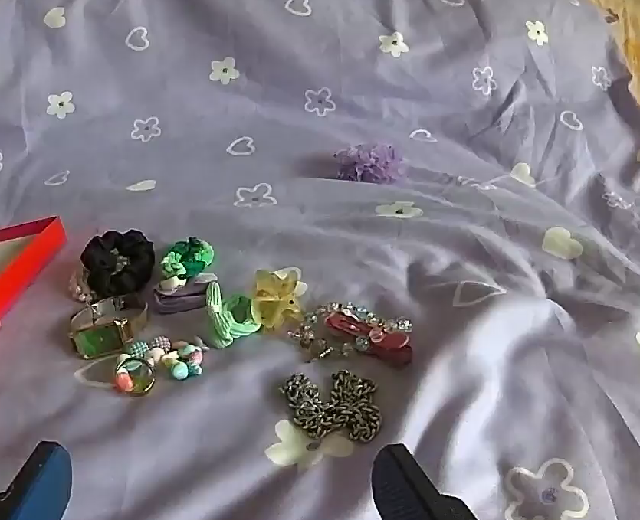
**Please determine whether the surface at (x=201, y=27) is closer to the camera than the surface at (x=365, y=403). Write 1 for yes and 0 for no.**
0

**Please determine whether the surface at (x=124, y=7) is closer to the camera than the surface at (x=169, y=473). Write 1 for yes and 0 for no.**
0

**Please determine whether the surface at (x=454, y=78) is closer to the camera than the surface at (x=189, y=171). Write 1 for yes and 0 for no.**
0

**Can you tell how far the surface at (x=188, y=14) is from the camera? (in centimetres)**
61.1

**Say how far the surface at (x=365, y=403) is from the surface at (x=454, y=78). (in centimetres)**
54.1

**Calculate the distance from the surface at (x=201, y=27) to the surface at (x=169, y=473). (in centimetres)**
62.1

